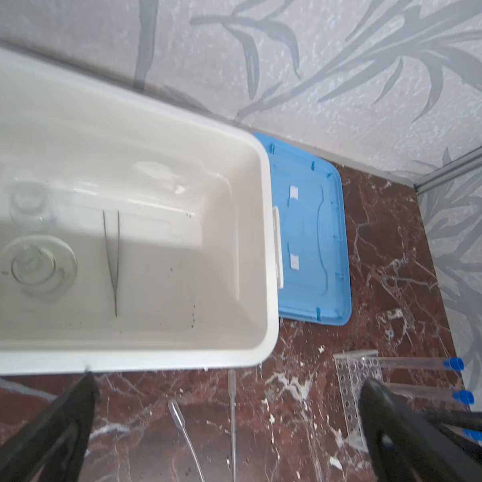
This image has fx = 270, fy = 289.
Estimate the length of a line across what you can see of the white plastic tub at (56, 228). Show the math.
Real size: about 24.4 cm
Opposite edges: (52, 64), (60, 372)
Size in the image = sqrt((60 - 52)^2 + (372 - 64)^2) = 308 px
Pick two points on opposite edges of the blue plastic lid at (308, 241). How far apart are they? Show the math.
Real size: about 34.2 cm
Opposite edges: (296, 147), (320, 323)
Size in the image = sqrt((320 - 296)^2 + (323 - 147)^2) = 178 px
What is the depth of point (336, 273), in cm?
54.4
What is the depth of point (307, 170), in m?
0.595
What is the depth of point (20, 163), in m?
0.339
